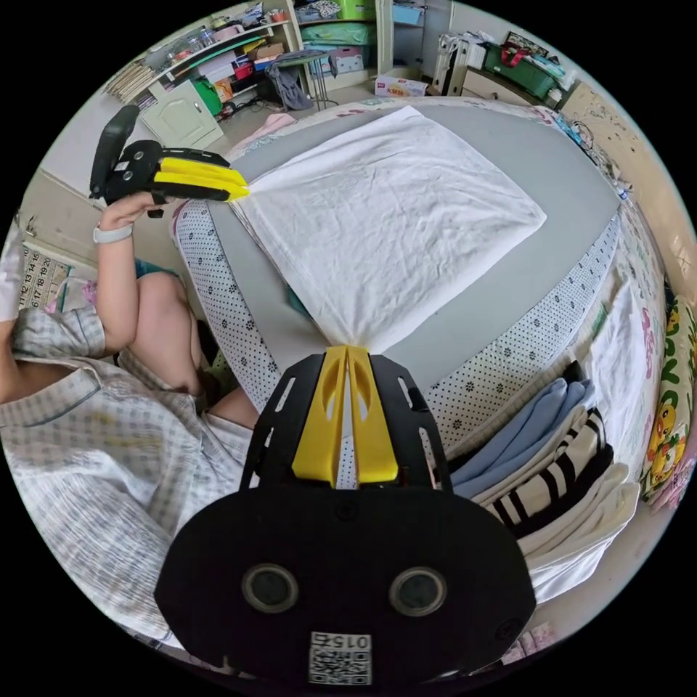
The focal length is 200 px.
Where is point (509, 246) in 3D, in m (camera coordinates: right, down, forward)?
(0.261, -0.182, 0.244)

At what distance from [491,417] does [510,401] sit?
1.76 inches

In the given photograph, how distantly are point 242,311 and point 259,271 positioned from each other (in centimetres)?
6.7

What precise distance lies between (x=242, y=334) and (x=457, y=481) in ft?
1.302

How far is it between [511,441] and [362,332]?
28.8cm

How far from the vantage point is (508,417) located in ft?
0.875

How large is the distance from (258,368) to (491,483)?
0.391m

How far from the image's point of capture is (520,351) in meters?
0.261

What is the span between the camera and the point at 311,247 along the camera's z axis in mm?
263

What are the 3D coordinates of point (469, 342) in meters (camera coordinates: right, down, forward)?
(0.173, -0.023, 0.266)

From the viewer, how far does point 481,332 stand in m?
0.263

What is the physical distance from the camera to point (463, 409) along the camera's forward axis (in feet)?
0.882

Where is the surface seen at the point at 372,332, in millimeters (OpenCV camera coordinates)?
(29, -33, 254)

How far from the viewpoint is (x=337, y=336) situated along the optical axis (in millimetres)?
261

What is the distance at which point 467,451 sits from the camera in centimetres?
27.5

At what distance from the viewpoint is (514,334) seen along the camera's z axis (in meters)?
0.263

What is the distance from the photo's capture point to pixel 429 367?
268 mm

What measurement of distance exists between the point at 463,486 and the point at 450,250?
0.341 meters
